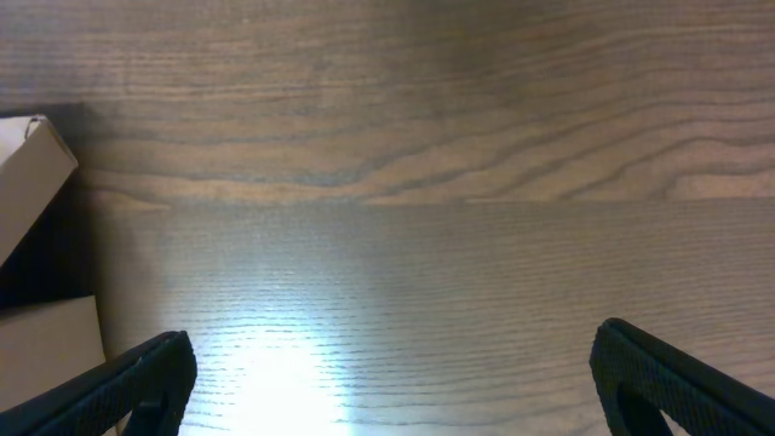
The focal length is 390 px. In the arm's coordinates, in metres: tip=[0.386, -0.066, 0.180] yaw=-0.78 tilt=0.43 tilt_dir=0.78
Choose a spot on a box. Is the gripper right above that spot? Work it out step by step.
Box: at (39, 162)
Spot straight below the gripper: (383, 264)
Offset right in the picture ≈ -0.215 m
Offset up in the picture ≈ 0.066 m
Picture right, in the arm's axes = (cos(yaw), sin(yaw)) = (cos(-0.78), sin(-0.78)) = (0.711, -0.703)
Picture up, in the arm's axes = (-sin(yaw), cos(yaw)) = (0.703, 0.711)
Move = offset right * picture right + offset up * picture up = -0.215 * (0.711, -0.703) + 0.066 * (0.703, 0.711) = (-0.106, 0.198) m
Goal = tip + move = (0.386, -0.066) + (-0.106, 0.198) = (0.280, 0.132) m
Length of the move = sqrt((-0.106)^2 + 0.198^2) = 0.225 m
Lined up (within 0.02 m)? 0.225 >= 0.02, so no
